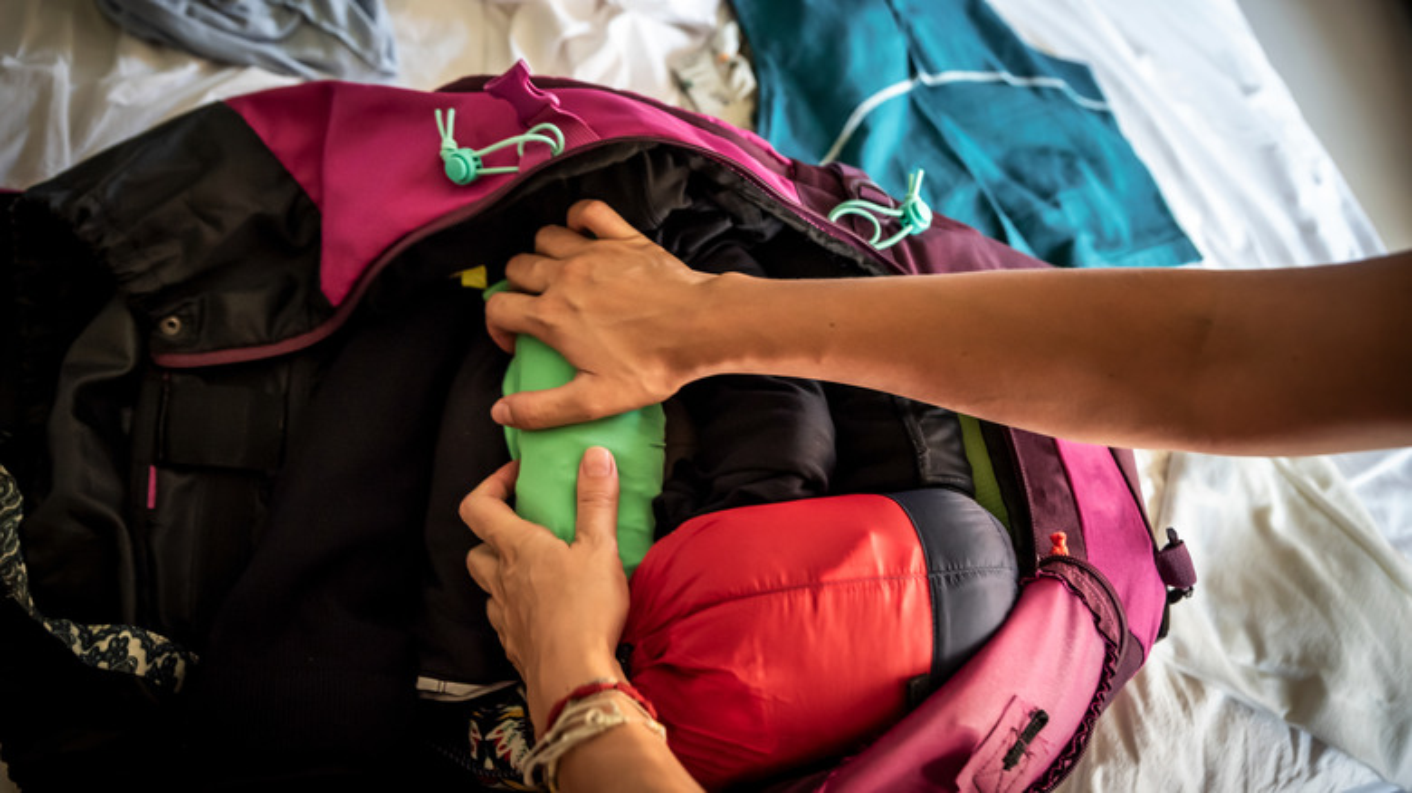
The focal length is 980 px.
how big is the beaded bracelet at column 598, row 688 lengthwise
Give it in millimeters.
60

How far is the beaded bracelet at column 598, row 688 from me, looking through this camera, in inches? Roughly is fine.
25

